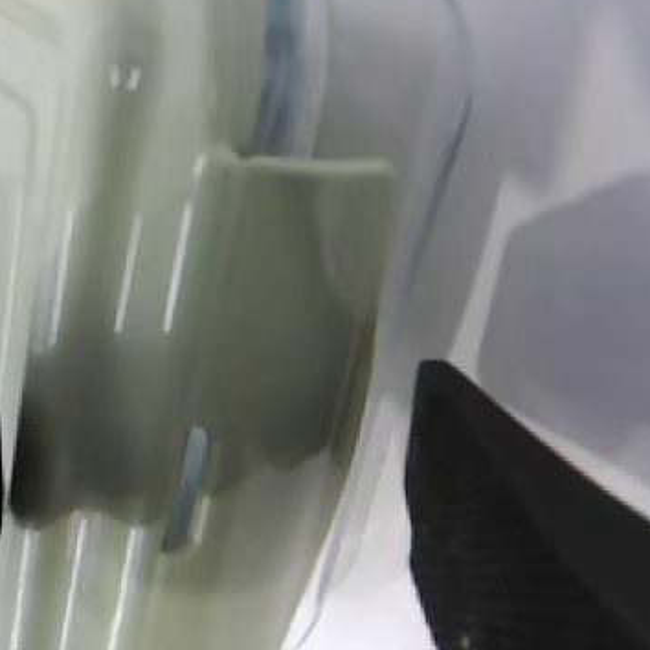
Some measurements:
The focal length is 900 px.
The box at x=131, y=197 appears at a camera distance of 95 mm.
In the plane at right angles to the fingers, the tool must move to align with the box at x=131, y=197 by 7 mm left and 38 mm up.
